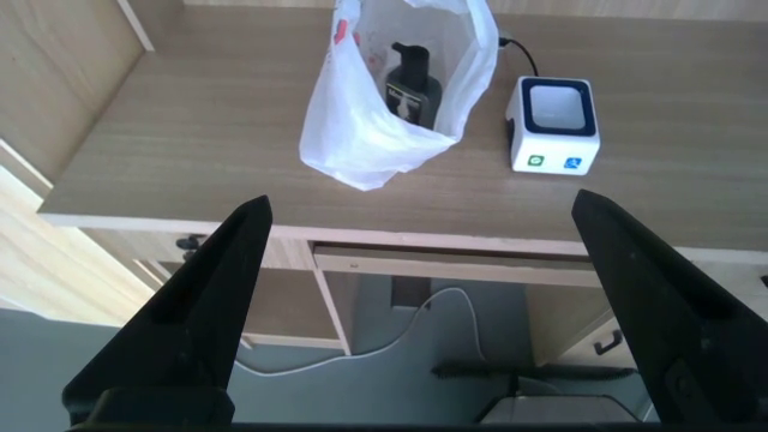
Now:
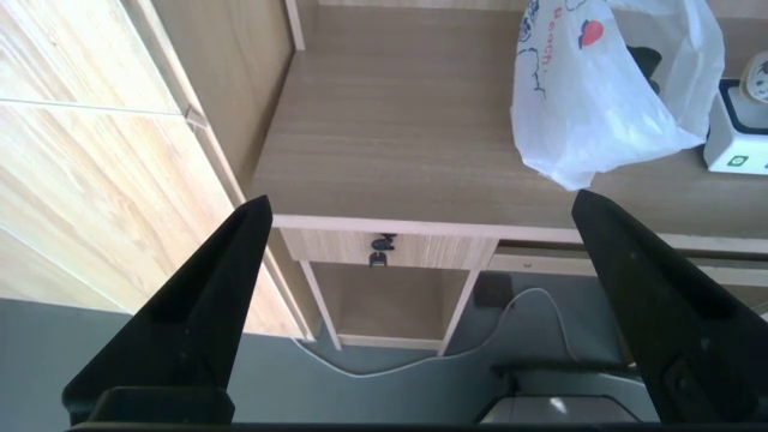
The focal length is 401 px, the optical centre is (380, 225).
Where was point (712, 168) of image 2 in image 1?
[515, 168]
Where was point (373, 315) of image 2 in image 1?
[277, 313]
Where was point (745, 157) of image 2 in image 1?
[541, 157]
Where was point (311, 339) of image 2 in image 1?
hidden
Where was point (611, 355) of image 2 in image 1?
[520, 356]
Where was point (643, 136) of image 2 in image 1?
[383, 136]
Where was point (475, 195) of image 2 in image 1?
[270, 195]
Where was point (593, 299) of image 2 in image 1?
[510, 299]
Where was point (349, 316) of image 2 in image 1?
[255, 316]
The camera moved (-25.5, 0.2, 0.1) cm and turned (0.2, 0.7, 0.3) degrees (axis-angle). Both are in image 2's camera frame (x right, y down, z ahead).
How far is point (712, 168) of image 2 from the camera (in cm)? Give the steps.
Same point in image 1: (515, 168)
Lens distortion: small
With the camera's turn undone = (515, 168) rotated by (-0.2, -0.7, -0.3) degrees = (509, 169)
Shift in x = 509 - 712 = -203 px
Pixels from centre = 509 - 380 = 129 px
Depth = (focal length × move right - pixels from centre × move ahead) / shift = (401 × (-25.5) - 129 × 0.1) / (-203) = (-10225.5 - 12.9) / (-203) = -10238.4 / (-203) = 50.4 cm
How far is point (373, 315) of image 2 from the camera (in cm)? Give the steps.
Same point in image 1: (277, 313)
Lens distortion: small
With the camera's turn undone = (277, 313) rotated by (-0.2, -0.7, -0.3) degrees = (272, 315)
Shift in x = 272 - 373 = -101 px
Pixels from centre = 272 - 380 = -108 px
Depth = (focal length × move right - pixels from centre × move ahead) / shift = (401 × (-25.5) - (-108) × 0.1) / (-101) = (-10225.5 - (-10.8)) / (-101) = -10214.7 / (-101) = 101.1 cm
